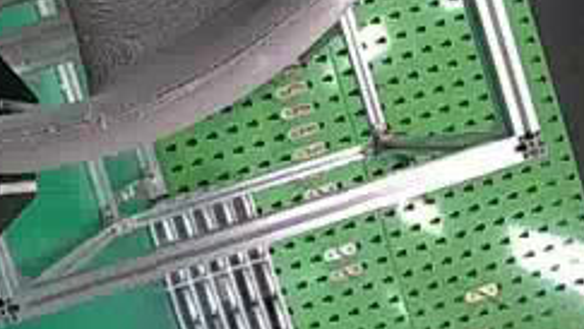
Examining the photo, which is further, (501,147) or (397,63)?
(397,63)

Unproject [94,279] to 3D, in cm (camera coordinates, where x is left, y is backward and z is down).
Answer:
(14.7, -37.8, 8.6)

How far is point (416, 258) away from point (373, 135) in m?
0.590

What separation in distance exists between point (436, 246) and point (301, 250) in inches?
12.80

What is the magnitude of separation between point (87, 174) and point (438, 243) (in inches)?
34.18

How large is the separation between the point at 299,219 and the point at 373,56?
0.921m

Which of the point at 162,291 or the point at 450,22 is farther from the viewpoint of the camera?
the point at 450,22

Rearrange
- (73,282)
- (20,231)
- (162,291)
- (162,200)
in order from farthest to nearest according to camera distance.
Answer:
(162,200)
(162,291)
(20,231)
(73,282)

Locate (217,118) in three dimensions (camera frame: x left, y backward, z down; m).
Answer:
(0.177, -1.206, -0.108)

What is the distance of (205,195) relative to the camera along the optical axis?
0.779 m

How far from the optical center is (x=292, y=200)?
1.235 metres

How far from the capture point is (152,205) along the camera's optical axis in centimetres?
113.5

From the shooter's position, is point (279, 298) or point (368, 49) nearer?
point (279, 298)

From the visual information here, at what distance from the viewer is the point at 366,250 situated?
1.266 metres

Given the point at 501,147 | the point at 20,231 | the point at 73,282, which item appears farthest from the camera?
the point at 20,231

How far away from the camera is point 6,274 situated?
14.72 inches

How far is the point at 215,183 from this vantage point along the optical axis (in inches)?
47.66

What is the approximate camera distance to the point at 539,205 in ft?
4.317

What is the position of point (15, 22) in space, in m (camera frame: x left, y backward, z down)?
(0.354, -0.627, -0.182)

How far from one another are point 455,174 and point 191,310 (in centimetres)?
78.9

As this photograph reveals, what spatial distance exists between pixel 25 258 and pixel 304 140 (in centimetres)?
84.2

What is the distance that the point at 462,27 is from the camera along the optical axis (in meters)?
1.269

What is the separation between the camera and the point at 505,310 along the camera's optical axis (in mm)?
1316
